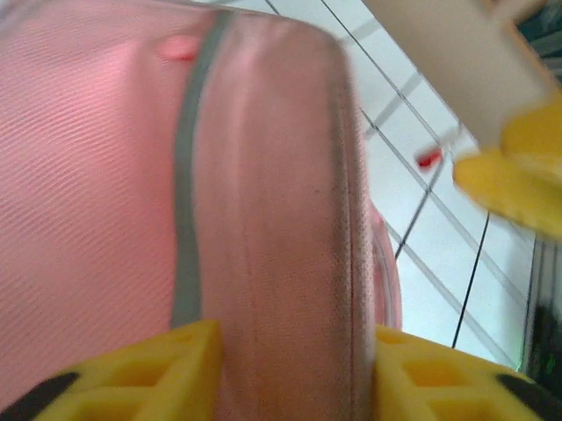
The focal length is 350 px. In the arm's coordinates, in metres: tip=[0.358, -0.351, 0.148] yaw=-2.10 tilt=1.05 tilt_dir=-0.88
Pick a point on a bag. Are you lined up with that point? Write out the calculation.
Bag: pixel (162, 135)
Going straight down, the gripper lands at: (284, 338)
Gap right in the picture ≈ -0.035 m
Gap up in the picture ≈ 0.092 m
Picture right, in the arm's axes = (cos(yaw), sin(yaw)) = (cos(-2.10), sin(-2.10)) = (-0.505, -0.863)
Picture up, in the arm's axes = (-sin(yaw), cos(yaw)) = (0.863, -0.505)
Move = gap right * picture right + gap up * picture up = -0.035 * (-0.505, -0.863) + 0.092 * (0.863, -0.505) = (0.097, -0.016) m
New position = tip + move = (0.358, -0.351) + (0.097, -0.016) = (0.455, -0.367) m
Distance to move = sqrt(0.097^2 + (-0.016)^2) = 0.098 m
Lined up (within 0.02 m)? 0.098 >= 0.02, so no
